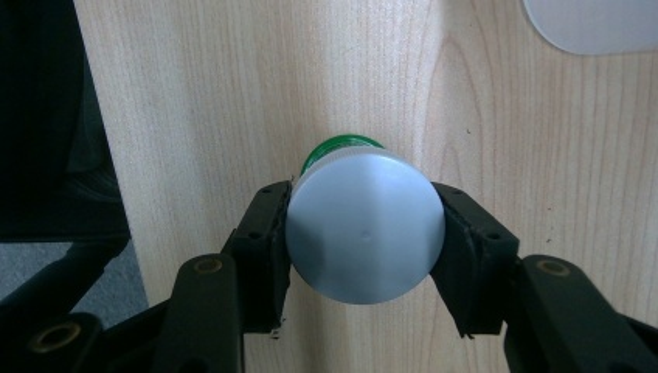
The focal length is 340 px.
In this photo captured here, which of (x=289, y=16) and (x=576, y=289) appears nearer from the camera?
(x=576, y=289)

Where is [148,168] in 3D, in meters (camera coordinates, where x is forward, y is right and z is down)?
(0.137, -0.073, -0.007)

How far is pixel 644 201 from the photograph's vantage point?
0.460ft

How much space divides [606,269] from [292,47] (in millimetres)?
164

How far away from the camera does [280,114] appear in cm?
13.2

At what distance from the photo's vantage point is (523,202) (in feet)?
0.460

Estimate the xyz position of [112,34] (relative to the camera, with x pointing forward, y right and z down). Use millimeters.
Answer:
(125, -80, -56)

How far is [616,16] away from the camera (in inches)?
4.84

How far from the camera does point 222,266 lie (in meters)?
0.068

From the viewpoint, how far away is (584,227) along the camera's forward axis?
143mm

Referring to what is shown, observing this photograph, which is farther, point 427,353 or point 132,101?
point 427,353

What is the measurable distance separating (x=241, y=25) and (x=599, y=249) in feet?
0.573

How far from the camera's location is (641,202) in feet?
0.460

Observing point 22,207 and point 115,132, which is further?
point 22,207

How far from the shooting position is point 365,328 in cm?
15.5

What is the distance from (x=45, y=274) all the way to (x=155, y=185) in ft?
0.941

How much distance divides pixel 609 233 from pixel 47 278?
0.428 metres

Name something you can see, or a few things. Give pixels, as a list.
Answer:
- small bottle [365, 226]
